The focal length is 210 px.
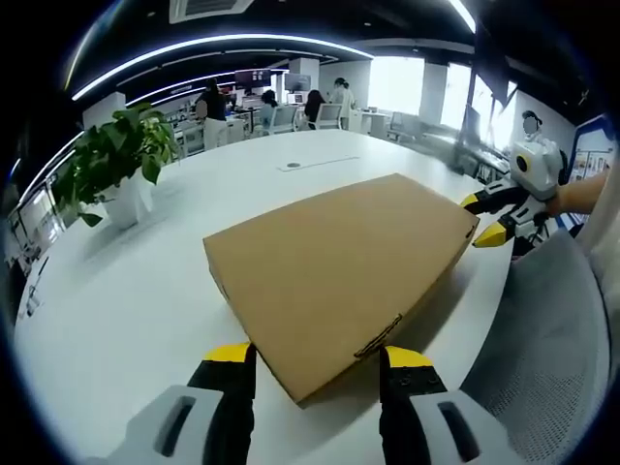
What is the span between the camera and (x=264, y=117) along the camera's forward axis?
2.09 m

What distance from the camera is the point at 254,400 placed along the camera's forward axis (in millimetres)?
145

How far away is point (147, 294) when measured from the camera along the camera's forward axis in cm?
21.7

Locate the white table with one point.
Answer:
(116, 291)

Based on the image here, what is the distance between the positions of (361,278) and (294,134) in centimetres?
110.4

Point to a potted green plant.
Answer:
(116, 165)

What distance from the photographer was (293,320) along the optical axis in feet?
0.36

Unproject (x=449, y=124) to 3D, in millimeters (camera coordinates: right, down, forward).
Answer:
(2669, -2637, 2929)

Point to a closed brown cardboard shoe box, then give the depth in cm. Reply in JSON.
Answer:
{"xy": [339, 262], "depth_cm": 14.5}

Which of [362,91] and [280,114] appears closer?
[280,114]

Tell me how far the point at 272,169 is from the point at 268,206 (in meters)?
0.23

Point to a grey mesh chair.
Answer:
[542, 349]

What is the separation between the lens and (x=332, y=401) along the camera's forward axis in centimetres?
14.9

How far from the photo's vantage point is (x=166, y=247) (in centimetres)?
29.4

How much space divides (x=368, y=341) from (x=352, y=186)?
18.5cm

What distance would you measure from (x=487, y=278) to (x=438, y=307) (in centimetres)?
13.9

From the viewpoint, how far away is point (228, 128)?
2225 millimetres

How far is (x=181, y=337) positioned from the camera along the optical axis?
0.598 feet

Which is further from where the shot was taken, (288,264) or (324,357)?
(288,264)

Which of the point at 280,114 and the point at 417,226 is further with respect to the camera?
the point at 280,114

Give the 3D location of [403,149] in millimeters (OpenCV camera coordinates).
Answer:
(414, -511, 857)
